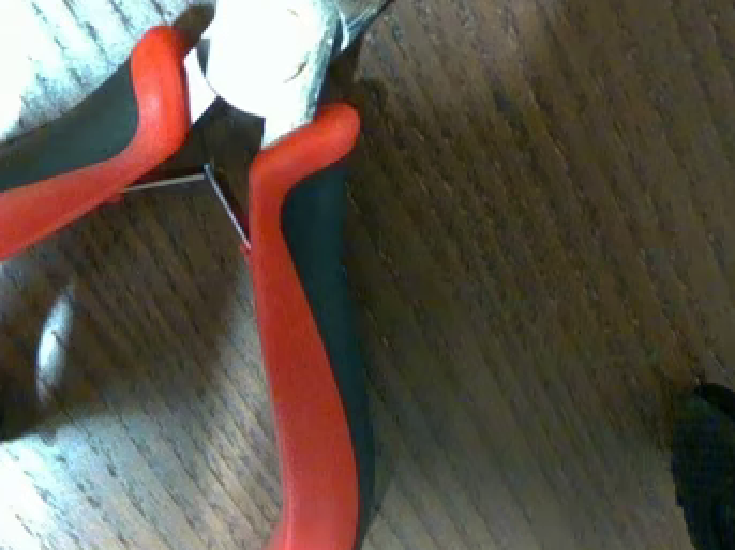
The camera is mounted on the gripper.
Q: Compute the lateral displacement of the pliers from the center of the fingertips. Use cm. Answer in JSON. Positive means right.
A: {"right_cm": -3}
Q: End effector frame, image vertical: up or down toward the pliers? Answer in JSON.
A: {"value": "up"}
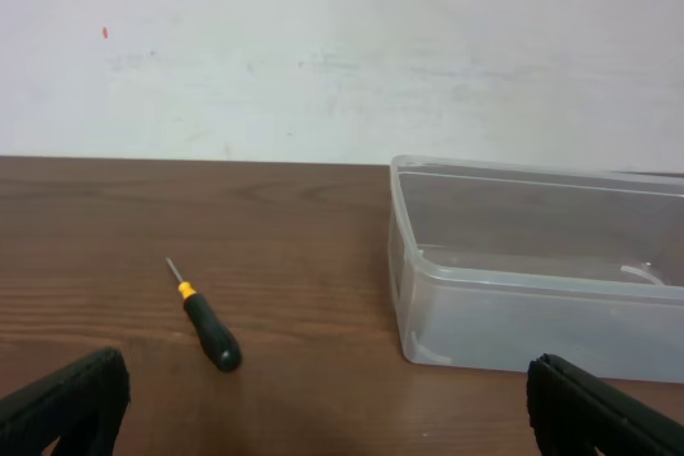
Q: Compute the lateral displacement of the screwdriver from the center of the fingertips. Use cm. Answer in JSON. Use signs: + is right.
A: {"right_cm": -8}
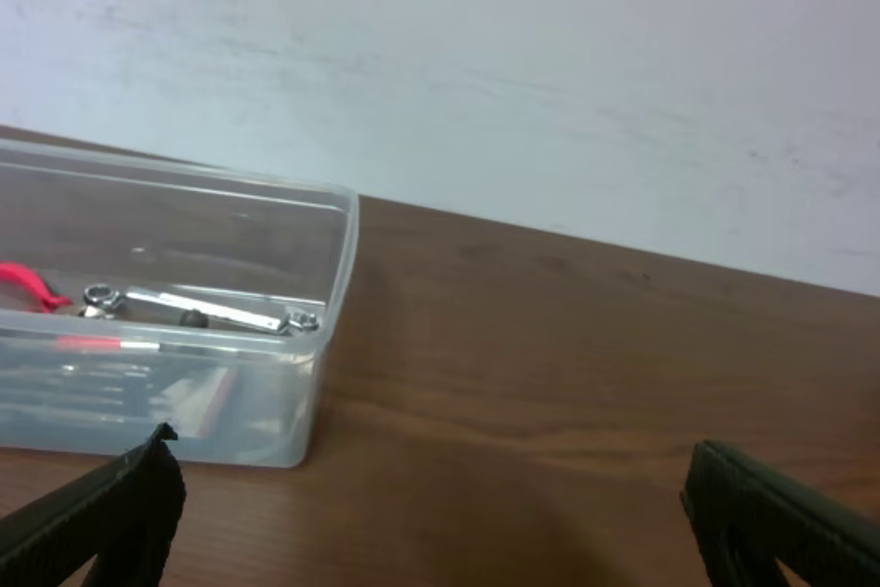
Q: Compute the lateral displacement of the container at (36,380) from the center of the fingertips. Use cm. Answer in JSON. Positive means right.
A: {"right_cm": -18}
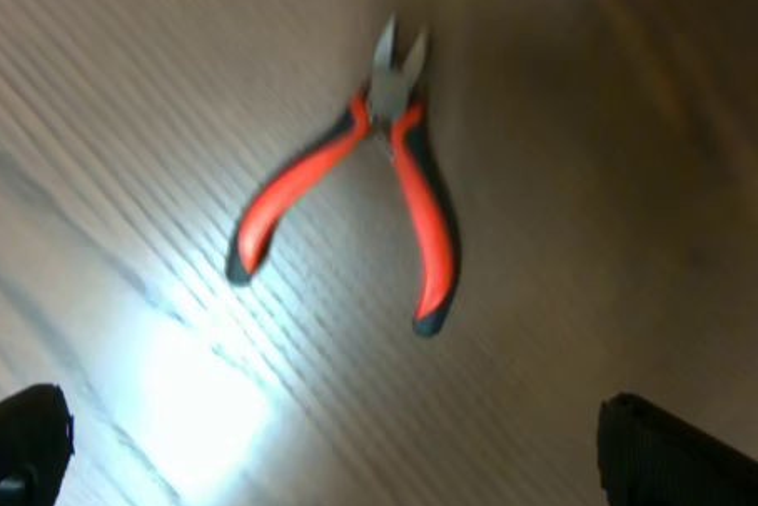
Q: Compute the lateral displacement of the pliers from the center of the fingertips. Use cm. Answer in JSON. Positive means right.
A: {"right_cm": 2}
